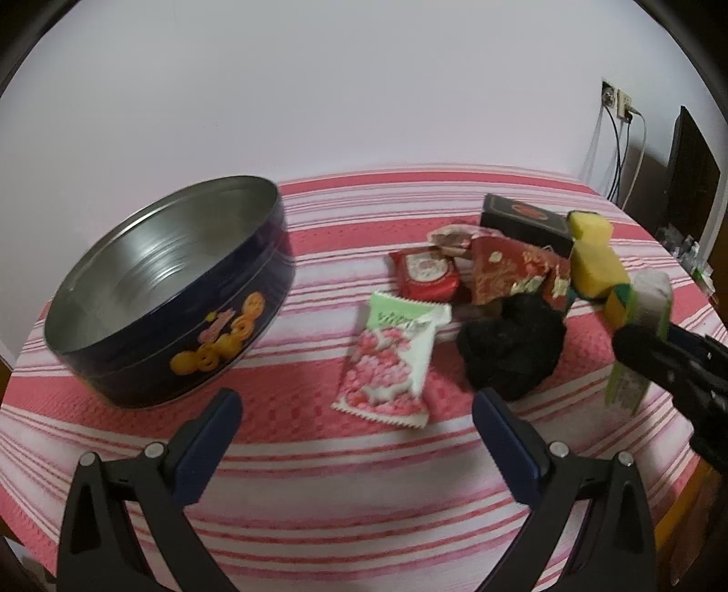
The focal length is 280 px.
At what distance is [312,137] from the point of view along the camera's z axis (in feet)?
1.253

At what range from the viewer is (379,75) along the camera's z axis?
316mm

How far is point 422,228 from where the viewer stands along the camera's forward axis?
290mm

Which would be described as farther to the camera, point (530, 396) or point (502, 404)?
point (530, 396)

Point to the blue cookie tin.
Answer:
(173,292)

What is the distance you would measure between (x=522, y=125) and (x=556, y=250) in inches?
15.53

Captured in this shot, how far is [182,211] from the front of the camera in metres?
0.276

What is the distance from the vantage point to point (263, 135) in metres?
0.362

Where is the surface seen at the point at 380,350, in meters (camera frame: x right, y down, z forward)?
(0.015, 0.024, 0.167)

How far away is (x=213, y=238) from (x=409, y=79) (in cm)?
37.3

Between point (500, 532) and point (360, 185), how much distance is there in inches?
16.39

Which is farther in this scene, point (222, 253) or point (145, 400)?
point (222, 253)

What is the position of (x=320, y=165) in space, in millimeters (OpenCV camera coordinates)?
(-60, -239, 421)

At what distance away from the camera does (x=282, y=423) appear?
148mm

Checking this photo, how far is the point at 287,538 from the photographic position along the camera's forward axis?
0.100 meters

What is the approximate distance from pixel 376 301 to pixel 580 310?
0.186 meters

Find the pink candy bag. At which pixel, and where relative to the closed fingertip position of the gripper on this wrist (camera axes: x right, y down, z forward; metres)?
(391, 364), offset (0.021, -0.003, 0.031)

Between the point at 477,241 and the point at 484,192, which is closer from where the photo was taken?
the point at 477,241

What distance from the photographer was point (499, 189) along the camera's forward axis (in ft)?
1.221
